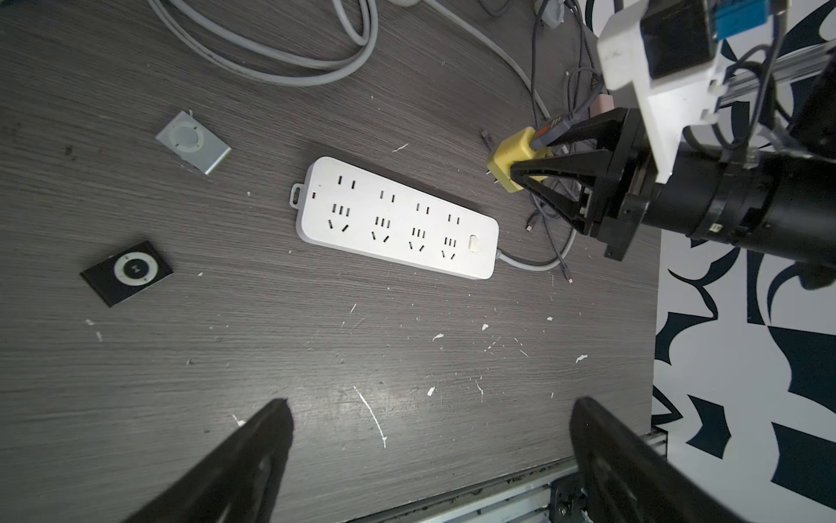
Query: Which direction, up or down in its own view, must the hand go to point right at the yellow charger cube at x=513, y=159?
Result: Up.
Query: How far must you still advance to be level with the yellow charger cube at x=513, y=159?
Result: 194 millimeters.
Query: What lateral offset separates the small black player at x=126, y=272 from the gripper's fingertips?
Result: 211 millimeters left.
Query: Is the target, the yellow charger cube at x=513, y=159, left or right of where the fingers are?
Result: Right.
